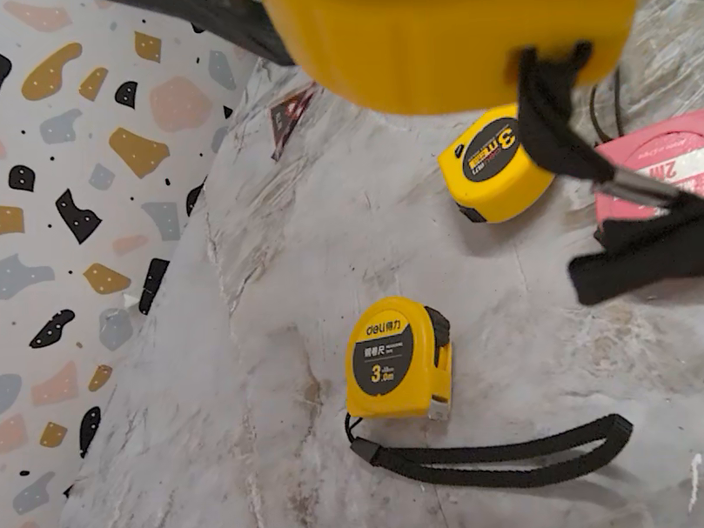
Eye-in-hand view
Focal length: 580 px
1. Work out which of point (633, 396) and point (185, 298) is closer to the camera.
point (633, 396)
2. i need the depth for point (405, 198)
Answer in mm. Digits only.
357
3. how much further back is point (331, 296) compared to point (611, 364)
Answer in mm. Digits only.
150
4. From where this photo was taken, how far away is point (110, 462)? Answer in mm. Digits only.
494
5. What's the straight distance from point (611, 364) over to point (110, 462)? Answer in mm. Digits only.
418
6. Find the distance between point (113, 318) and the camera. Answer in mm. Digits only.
610
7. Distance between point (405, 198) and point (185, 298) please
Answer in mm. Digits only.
244
